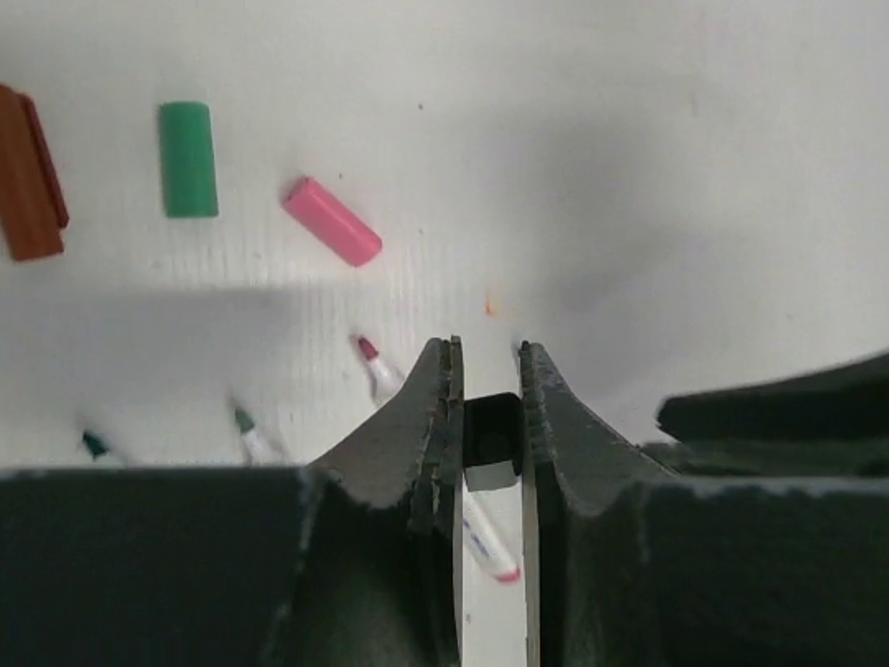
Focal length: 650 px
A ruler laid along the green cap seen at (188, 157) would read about 3cm.
